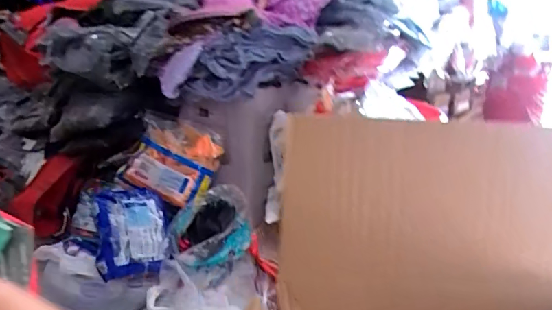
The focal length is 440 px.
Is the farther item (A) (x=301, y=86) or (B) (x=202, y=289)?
(A) (x=301, y=86)

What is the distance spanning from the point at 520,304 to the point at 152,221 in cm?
84.0

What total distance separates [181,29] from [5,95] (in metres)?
1.11

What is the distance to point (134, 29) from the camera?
1.36 meters

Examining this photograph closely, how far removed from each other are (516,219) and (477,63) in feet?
5.61

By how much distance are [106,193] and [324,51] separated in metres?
0.73

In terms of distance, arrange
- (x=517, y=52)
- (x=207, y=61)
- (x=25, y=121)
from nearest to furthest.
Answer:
1. (x=207, y=61)
2. (x=25, y=121)
3. (x=517, y=52)

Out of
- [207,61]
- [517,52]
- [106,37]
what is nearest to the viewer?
[207,61]

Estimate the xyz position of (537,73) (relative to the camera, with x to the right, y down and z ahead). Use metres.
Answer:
(1.487, -0.467, 2.524)

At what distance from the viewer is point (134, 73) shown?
4.534ft

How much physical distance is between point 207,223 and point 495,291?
0.77m

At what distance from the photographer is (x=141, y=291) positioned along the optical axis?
1.12 meters

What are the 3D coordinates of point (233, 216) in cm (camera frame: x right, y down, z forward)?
(-11.4, 16.6, 119.6)

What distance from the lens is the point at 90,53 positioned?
4.402 feet

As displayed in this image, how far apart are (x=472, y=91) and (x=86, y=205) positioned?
210.6 cm

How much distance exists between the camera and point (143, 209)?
114.0 centimetres

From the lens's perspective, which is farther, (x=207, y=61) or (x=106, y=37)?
(x=106, y=37)

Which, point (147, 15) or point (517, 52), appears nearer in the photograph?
point (147, 15)

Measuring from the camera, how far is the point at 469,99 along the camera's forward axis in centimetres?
253.1

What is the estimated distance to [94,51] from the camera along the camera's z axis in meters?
1.33

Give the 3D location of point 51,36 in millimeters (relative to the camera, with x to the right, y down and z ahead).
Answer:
(-712, -376, 1409)

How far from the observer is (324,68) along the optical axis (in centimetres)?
135.0

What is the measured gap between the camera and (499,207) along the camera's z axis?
59.1 cm
